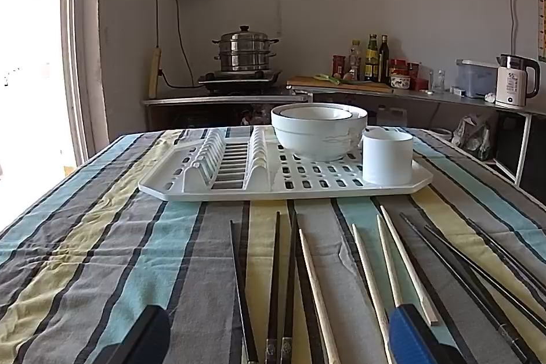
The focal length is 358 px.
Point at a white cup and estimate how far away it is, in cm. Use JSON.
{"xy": [386, 156], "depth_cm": 40.5}
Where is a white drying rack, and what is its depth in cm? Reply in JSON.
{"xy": [282, 187], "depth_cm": 42.3}
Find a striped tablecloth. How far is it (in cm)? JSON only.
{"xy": [79, 280], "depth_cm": 26.1}
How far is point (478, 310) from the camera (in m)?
0.23
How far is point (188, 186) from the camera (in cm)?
40.4
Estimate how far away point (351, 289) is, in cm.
26.1
